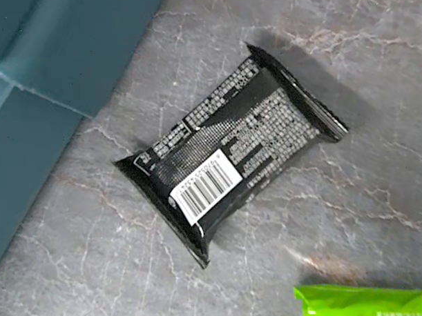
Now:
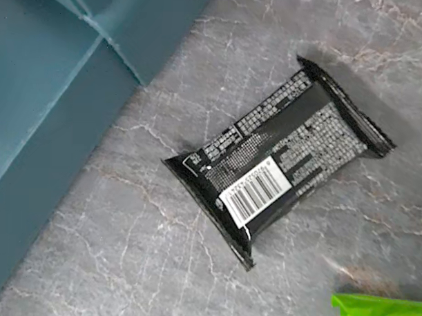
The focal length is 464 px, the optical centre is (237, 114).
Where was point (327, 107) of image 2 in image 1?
[276, 93]
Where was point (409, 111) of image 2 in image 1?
[368, 90]
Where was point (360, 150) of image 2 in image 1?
[312, 136]
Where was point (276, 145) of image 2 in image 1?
[225, 137]
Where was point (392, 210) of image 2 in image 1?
[355, 195]
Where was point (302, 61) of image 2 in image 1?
[251, 48]
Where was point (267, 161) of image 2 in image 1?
[217, 154]
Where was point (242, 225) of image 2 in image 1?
[194, 222]
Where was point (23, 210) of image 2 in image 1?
out of view
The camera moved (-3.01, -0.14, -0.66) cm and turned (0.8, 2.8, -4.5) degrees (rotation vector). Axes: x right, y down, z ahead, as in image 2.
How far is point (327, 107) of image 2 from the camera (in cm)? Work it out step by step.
Match in image 1: (276, 93)
Lens distortion: small
Corrected for the turn = (276, 93) rotated by (-0.8, -2.8, 4.5) degrees = (255, 102)
Disparity in x = 255 - 327 = -72 px
Pixels from centre = 255 - 237 = 18 px
Depth = (focal length × move right - pixels from centre × move ahead) / disparity = (464 × (-3.01) - 18 × (-0.66)) / (-72) = (-1396.64 - (-11.88)) / (-72) = -1384.76 / (-72) = 19.2 cm
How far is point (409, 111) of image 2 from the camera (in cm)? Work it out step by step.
Match in image 1: (368, 90)
Lens distortion: small
Corrected for the turn = (368, 90) rotated by (-0.8, -2.8, 4.5) degrees = (345, 106)
Disparity in x = 345 - 409 = -64 px
Pixels from centre = 345 - 237 = 108 px
Depth = (focal length × move right - pixels from centre × move ahead) / disparity = (464 × (-3.01) - 108 × (-0.66)) / (-64) = (-1396.64 - (-71.28)) / (-64) = -1325.36 / (-64) = 20.7 cm
